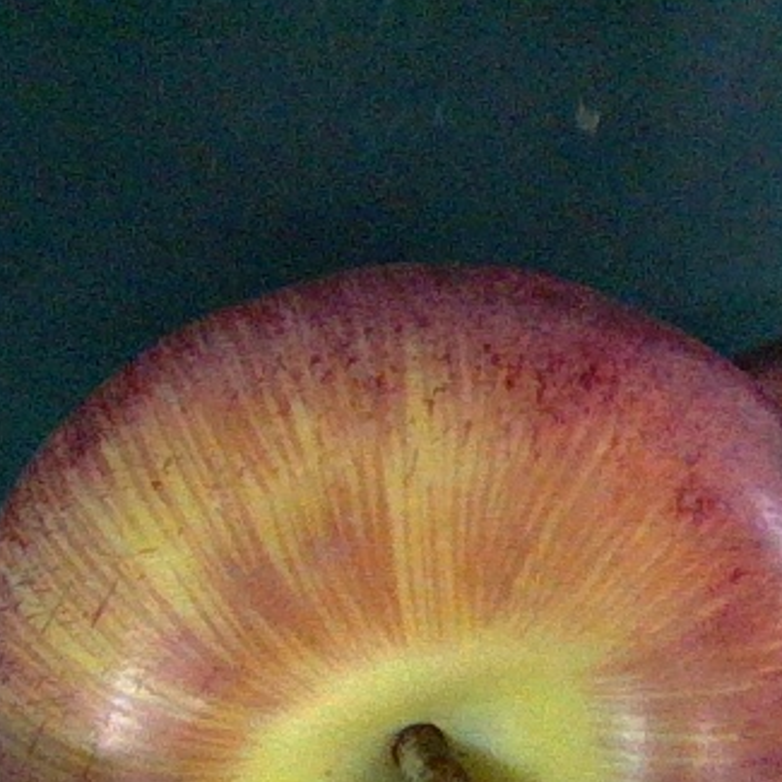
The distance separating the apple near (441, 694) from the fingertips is 4 cm.
